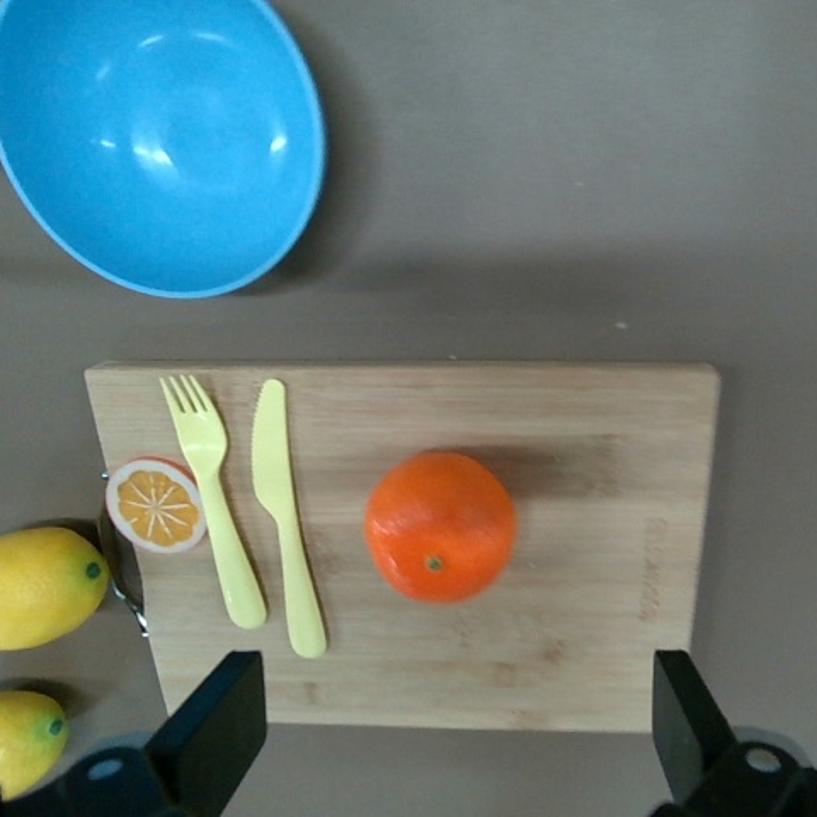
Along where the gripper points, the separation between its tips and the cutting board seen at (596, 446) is 186 millimeters.
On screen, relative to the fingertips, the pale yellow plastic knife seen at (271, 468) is higher.
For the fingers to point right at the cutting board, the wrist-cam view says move up.
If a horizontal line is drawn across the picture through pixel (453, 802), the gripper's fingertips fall above it.
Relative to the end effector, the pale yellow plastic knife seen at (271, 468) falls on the left.
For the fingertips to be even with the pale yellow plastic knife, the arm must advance 192 millimeters.
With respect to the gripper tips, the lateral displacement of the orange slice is 183 millimeters left.
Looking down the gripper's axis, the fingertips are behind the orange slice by 199 millimeters.
